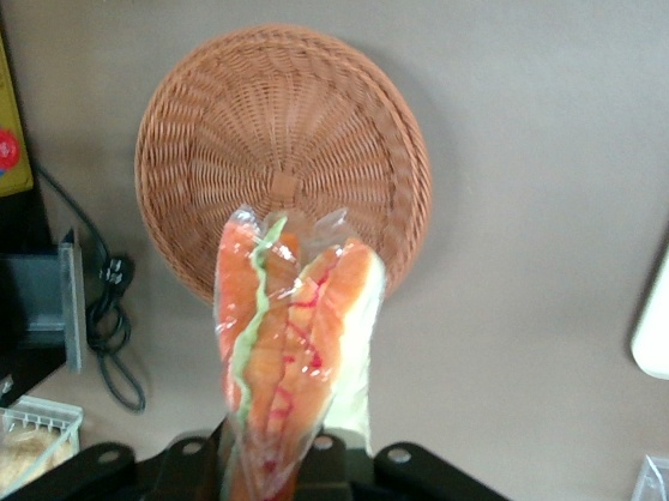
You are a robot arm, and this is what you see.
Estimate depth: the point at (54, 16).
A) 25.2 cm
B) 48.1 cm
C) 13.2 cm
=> B)
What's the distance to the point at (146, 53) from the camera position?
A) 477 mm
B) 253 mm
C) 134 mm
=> A)
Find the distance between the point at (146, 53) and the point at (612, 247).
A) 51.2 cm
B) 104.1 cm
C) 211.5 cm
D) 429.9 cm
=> A)
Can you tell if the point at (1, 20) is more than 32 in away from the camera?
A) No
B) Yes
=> A)
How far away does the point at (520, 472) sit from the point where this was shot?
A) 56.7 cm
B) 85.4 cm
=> A)
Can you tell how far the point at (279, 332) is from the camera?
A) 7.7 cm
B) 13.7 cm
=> B)
